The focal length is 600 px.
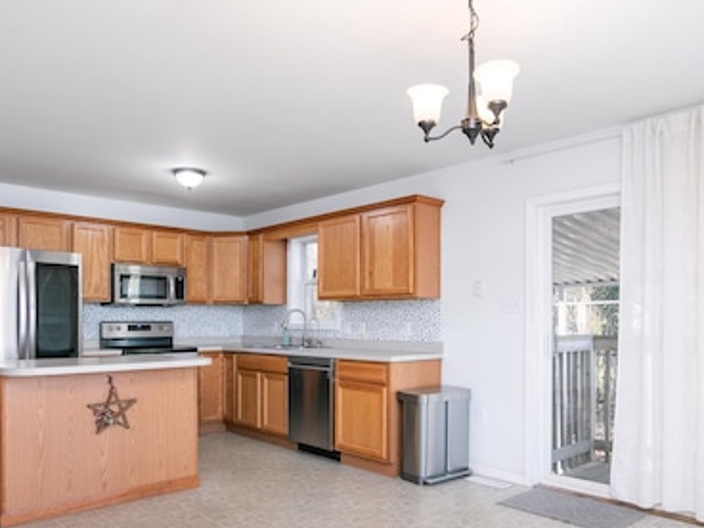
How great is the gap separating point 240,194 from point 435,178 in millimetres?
2029

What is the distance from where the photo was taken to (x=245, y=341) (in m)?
7.23

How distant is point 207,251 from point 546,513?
445cm

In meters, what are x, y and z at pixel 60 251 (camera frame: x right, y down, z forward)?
(-2.66, -0.10, 5.46)

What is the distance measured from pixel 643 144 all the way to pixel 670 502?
220 centimetres

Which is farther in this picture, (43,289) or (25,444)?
(43,289)

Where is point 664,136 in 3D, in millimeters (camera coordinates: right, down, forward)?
(1908, -766, 3759)

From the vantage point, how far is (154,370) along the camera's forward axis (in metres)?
3.96

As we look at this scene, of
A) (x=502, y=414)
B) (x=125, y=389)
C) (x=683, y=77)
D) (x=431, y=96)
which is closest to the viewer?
(x=431, y=96)

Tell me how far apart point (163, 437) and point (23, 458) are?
0.86 meters

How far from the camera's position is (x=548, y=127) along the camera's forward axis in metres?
4.04

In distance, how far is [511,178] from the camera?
4.62 meters

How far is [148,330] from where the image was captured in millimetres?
6327

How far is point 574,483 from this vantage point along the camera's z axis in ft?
13.6

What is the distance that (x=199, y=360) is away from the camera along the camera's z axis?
13.5 feet

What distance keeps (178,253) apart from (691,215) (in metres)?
4.77

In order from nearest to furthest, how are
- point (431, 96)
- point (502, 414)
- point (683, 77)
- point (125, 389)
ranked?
1. point (431, 96)
2. point (683, 77)
3. point (125, 389)
4. point (502, 414)

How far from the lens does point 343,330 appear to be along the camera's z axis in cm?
606

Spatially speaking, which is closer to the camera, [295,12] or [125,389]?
[295,12]

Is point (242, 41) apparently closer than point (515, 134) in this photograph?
Yes

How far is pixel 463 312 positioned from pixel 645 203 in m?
1.61

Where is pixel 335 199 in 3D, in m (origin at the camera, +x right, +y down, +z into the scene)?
(-0.17, -0.64, 6.17)

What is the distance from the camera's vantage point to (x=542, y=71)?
10.4ft
